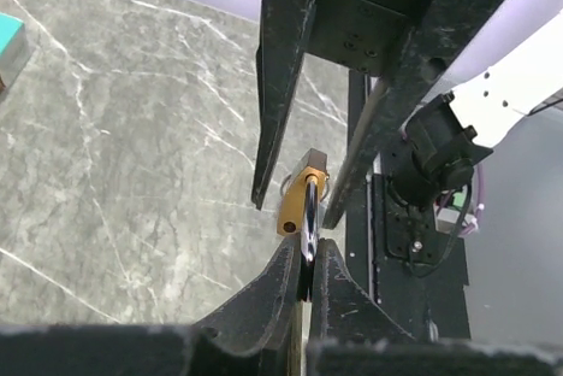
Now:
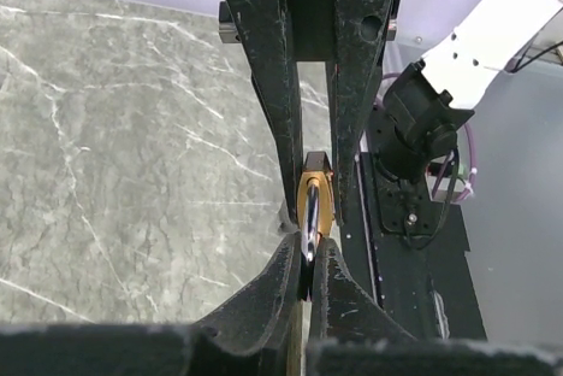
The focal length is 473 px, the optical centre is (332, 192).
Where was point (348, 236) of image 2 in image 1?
[351, 255]
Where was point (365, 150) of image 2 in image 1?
[378, 171]
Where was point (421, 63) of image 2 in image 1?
[450, 95]
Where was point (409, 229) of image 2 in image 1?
[413, 256]
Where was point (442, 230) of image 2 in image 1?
[445, 262]
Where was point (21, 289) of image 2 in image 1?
[24, 264]
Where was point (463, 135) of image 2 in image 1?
[475, 171]
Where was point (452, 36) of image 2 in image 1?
[485, 75]
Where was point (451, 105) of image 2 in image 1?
[474, 141]
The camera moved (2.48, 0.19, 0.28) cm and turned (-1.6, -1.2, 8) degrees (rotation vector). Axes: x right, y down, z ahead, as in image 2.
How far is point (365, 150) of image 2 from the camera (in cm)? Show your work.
Same point in image 1: (378, 171)
Lens distortion: small
Without the rotation = (378, 171) rotated by (1.6, 1.2, -8) degrees = (384, 151)
Shift in x = 384 - 365 = 19 px
Pixels from centre = 384 - 332 = 52 px
Depth = (focal length * move right - pixels from centre * move ahead) / shift = (473 * 2.48 - 52 * 0.28) / 19 = (1173.04 - 14.56) / 19 = 1158.48 / 19 = 61.0 cm
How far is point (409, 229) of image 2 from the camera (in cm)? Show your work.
Same point in image 1: (413, 256)
Lens distortion: small
Without the rotation = (413, 256) rotated by (1.6, 1.2, -8) degrees = (430, 230)
Shift in x = 430 - 409 = 21 px
Pixels from centre = 430 - 332 = 98 px
Depth = (focal length * move right - pixels from centre * move ahead) / shift = (473 * 2.48 - 98 * 0.28) / 21 = (1173.04 - 27.44) / 21 = 1145.6 / 21 = 54.6 cm
